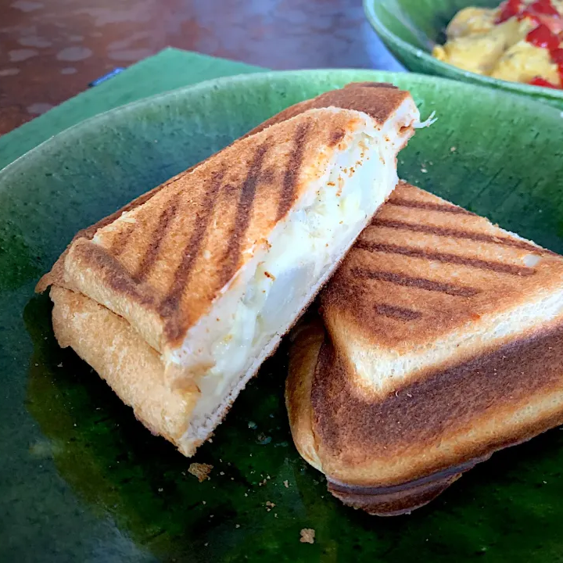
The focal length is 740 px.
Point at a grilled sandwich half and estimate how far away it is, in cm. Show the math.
Pixel: (225, 259)
Edge pixels: (100, 374), (407, 93)
Size in pixels = √((407 − 100)² + (374 − 93)²) = 416 px
Real size ≈ 11.5 cm
Depth = focal length × real size / size in pixels = 740 × 11.5 / 416 = 20.5 cm
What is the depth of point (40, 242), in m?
0.224
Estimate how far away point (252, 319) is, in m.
0.204
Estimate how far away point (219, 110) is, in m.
0.282
